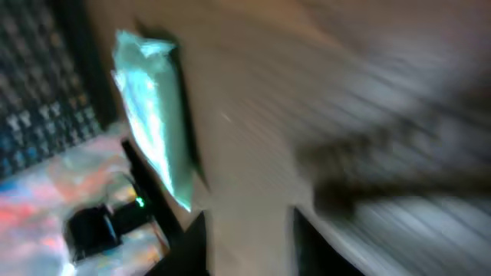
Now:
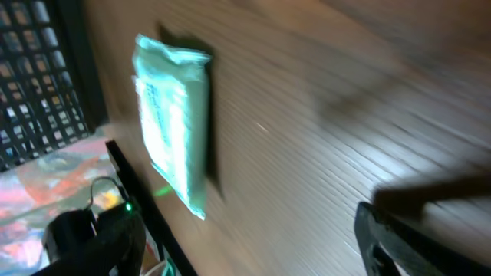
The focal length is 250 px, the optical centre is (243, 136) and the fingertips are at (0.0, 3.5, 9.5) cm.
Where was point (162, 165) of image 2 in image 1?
[153, 160]
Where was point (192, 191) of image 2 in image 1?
[175, 184]
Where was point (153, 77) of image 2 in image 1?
[127, 71]
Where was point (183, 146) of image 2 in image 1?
[161, 138]
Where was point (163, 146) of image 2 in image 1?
[148, 140]
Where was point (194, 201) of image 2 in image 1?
[179, 193]
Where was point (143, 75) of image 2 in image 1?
[119, 69]
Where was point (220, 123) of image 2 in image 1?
[194, 114]
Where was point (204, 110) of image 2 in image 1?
[176, 100]
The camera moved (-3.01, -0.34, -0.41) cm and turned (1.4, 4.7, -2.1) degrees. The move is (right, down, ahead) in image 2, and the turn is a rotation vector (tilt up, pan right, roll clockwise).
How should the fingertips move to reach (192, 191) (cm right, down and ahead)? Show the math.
Same point in image 1: (175, 184)
Lens distortion: small
Corrected for the turn = (175, 184) rotated by (-1.4, -4.7, 2.1) degrees = (150, 189)
Disparity in x = 150 - 192 = -42 px
Pixels from centre = 150 - 243 = -93 px
Depth = (focal length × move right - pixels from centre × move ahead) / disparity = (250 × (-3.01) - (-93) × (-0.41)) / (-42) = (-752.5 - 38.13) / (-42) = -790.63 / (-42) = 18.8 cm
Right of the camera = (x - centre x) × depth / focal length = (192 - 243) × 18.8 / 250 = -3.8 cm
Down from the camera = (y - centre y) × depth / focal length = (191 - 136) × 18.8 / 250 = 4.1 cm
From the fingertips = (right, down, depth) - fingertips = (-3.8, 4.1, 18.8) - (0.0, 3.5, 9.5) = (-3.8, 0.6, 9.3) cm
Between the fingers? no
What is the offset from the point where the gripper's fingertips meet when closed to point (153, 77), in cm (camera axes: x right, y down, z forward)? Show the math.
Same point in image 1: (127, 71)
Lens distortion: small
Corrected for the turn = (127, 71) rotated by (-1.4, -4.7, 2.1) degrees = (104, 70)
Disparity in x = 104 - 153 = -49 px
Pixels from centre = 104 - 243 = -139 px
Depth = (focal length × move right - pixels from centre × move ahead) / disparity = (250 × (-3.01) - (-139) × (-0.41)) / (-49) = (-752.5 - 56.99) / (-49) = -809.49 / (-49) = 16.5 cm
Right of the camera = (x - centre x) × depth / focal length = (153 - 243) × 16.5 / 250 = -5.9 cm
Down from the camera = (y - centre y) × depth / focal length = (77 - 136) × 16.5 / 250 = -3.9 cm
From the fingertips = (right, down, depth) - fingertips = (-5.9, -3.9, 16.5) - (0.0, 3.5, 9.5) = (-5.9, -7.4, 7.0) cm
Between the fingers? no
